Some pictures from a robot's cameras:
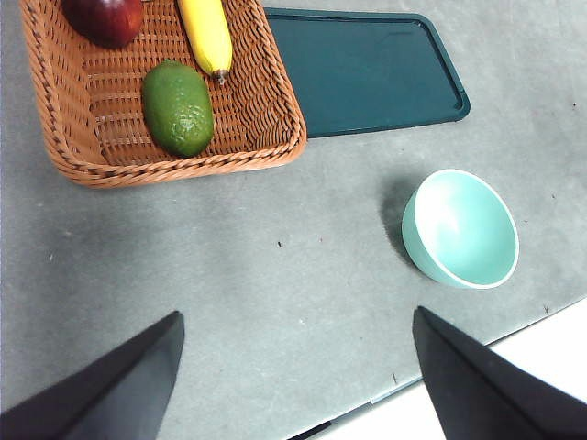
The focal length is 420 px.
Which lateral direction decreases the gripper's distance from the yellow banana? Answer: Left.
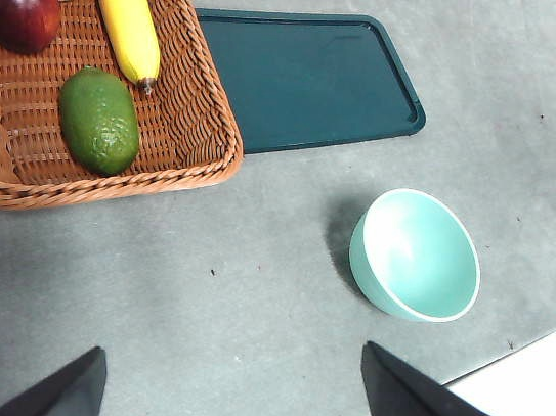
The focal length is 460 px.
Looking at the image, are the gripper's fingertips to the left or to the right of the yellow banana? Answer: Right.
